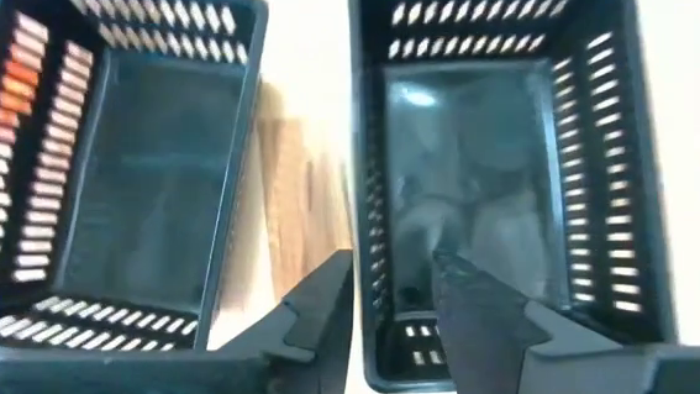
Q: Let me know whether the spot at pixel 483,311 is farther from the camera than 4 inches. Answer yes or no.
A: no
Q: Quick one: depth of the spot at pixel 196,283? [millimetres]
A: Somewhere near 203 millimetres.
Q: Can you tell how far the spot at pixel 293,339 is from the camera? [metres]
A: I'd estimate 0.060 metres.
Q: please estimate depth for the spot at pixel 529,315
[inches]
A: Close to 2.7 inches.
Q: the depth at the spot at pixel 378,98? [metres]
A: 0.207 metres, roughly.
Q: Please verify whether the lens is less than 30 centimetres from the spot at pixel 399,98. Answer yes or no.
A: yes
